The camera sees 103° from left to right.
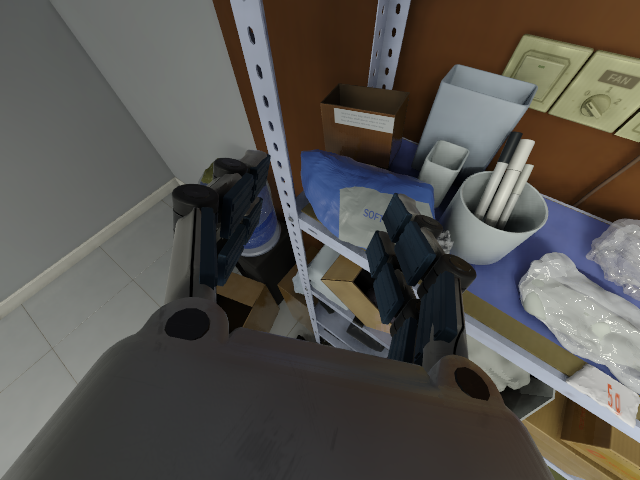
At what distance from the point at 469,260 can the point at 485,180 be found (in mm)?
121

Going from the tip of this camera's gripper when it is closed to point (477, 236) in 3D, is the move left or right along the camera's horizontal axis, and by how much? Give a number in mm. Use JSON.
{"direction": "right", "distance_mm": 208}

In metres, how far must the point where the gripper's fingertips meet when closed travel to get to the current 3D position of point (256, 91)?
0.209

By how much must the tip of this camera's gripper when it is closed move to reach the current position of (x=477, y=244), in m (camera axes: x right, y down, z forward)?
(0.215, 0.017, 0.199)

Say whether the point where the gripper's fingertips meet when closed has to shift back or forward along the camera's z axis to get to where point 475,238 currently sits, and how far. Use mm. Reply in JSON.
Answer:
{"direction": "forward", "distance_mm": 194}

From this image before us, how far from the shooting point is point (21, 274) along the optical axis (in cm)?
177.5

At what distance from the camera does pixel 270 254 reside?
1277 millimetres

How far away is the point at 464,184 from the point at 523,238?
0.327 feet

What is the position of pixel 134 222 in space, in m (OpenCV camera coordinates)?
(-1.614, -0.152, 2.207)

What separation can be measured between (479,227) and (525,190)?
0.340ft

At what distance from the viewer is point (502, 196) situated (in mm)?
353

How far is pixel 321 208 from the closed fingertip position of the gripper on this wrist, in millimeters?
273

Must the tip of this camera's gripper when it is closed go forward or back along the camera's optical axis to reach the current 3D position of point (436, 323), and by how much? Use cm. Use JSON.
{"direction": "back", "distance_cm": 7.2}

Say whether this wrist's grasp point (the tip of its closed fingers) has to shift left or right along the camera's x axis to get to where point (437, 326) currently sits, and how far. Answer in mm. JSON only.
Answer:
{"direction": "right", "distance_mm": 33}

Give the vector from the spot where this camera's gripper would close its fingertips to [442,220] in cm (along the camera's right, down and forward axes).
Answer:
(19.2, -2.0, 25.1)

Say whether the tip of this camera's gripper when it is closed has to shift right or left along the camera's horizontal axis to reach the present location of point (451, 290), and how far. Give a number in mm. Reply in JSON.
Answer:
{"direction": "right", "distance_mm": 43}

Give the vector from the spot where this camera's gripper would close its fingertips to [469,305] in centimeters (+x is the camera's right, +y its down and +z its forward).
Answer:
(20.9, 10.3, 20.8)

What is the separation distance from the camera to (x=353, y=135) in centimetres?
46.4

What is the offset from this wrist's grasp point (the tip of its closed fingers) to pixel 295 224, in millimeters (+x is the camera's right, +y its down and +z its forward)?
(-47, -18, 324)

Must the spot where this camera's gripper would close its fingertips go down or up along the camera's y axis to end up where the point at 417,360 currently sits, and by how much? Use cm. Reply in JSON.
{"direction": "down", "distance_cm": 4.9}
